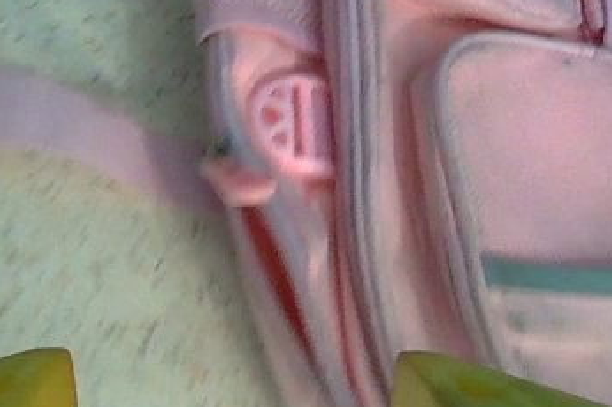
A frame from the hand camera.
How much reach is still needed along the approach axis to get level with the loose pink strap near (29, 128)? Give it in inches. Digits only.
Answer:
5.3
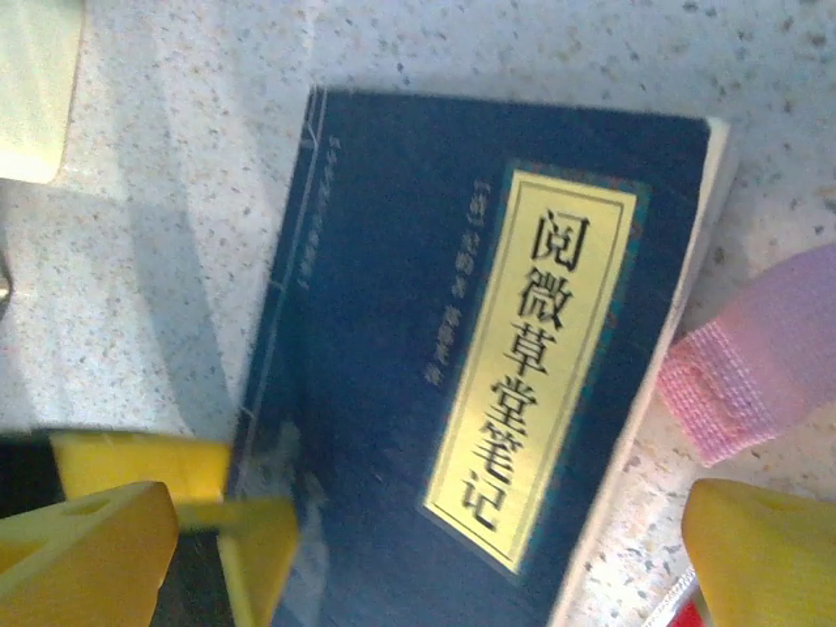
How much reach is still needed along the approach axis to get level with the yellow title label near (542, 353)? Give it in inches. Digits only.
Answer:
1.3
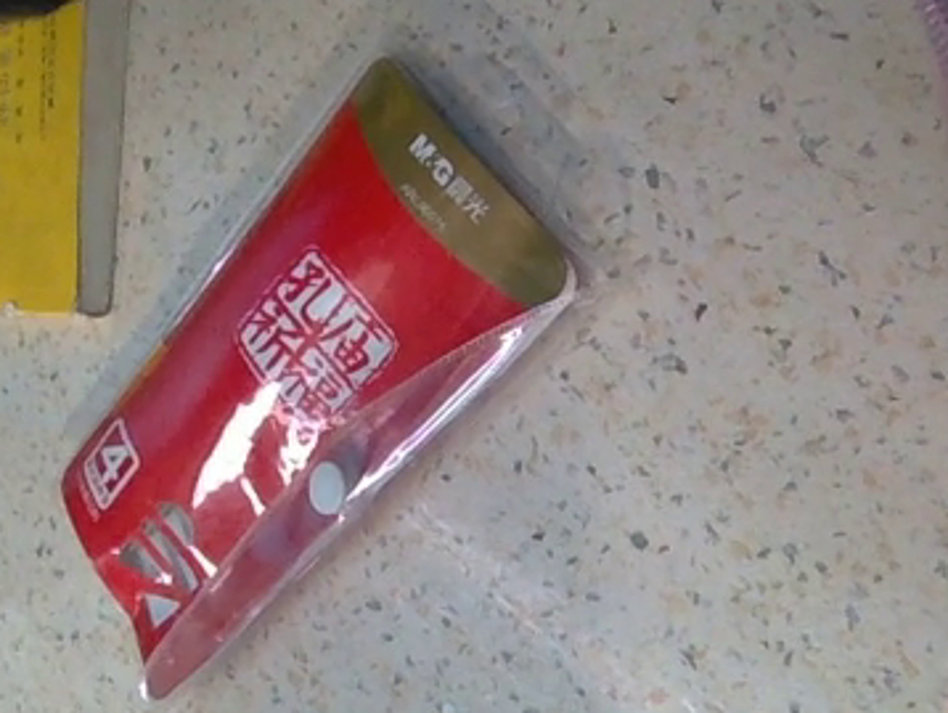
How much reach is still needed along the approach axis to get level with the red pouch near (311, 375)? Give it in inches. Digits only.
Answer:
5.8
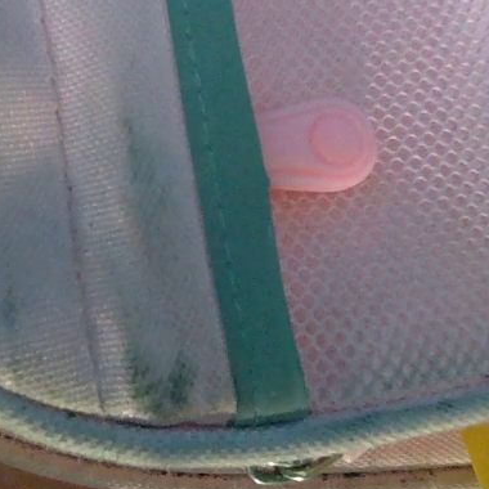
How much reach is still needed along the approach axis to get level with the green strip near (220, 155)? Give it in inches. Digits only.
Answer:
0.5
